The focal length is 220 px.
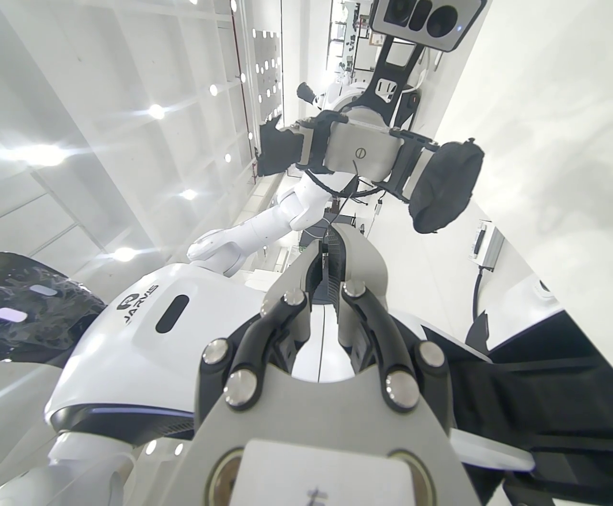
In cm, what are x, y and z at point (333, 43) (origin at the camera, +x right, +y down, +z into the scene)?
(21.1, -486.6, 538.2)

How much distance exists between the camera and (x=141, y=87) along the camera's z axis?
403.4 centimetres

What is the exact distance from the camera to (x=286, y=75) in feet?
20.328

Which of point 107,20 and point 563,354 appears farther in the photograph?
point 107,20

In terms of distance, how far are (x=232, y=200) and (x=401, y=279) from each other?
19.652 feet

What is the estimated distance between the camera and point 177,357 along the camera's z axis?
1.087 feet

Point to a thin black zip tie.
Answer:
(344, 202)

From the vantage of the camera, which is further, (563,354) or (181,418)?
(563,354)

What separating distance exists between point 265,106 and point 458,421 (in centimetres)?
840.7

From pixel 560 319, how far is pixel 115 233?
5915 millimetres

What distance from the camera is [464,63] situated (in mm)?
1754

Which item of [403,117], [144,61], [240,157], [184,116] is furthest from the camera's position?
[240,157]

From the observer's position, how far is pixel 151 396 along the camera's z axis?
12.16 inches

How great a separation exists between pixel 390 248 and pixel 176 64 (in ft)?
18.929

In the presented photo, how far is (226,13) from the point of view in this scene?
5.502 metres

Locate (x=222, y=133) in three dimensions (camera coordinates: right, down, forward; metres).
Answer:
(-2.873, -2.890, 5.971)

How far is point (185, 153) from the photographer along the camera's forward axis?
16.378 feet

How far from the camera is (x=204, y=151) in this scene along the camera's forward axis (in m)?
5.486
